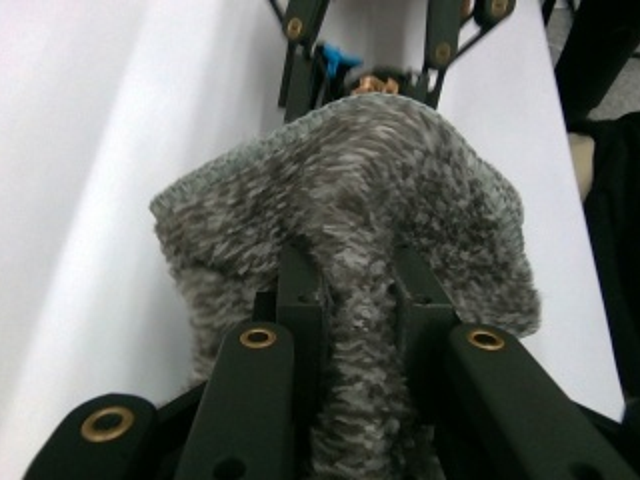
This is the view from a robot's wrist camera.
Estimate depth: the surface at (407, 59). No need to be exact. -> 235 mm.
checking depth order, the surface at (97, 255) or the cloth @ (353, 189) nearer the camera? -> The cloth @ (353, 189) is closest.
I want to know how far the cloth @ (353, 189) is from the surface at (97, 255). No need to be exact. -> Around 141 mm.
